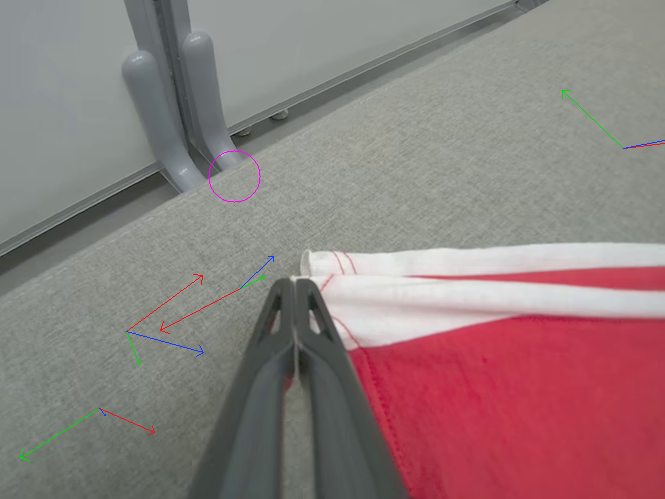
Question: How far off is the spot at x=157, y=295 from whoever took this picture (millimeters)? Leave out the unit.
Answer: 132

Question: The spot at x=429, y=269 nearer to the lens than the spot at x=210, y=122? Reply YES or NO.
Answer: YES

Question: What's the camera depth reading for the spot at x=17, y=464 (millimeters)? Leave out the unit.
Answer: 97

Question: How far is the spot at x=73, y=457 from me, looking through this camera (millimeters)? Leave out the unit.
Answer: 100

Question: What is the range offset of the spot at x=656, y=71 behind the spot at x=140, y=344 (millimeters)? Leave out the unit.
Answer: 188

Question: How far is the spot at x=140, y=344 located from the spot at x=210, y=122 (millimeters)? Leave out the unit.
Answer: 381

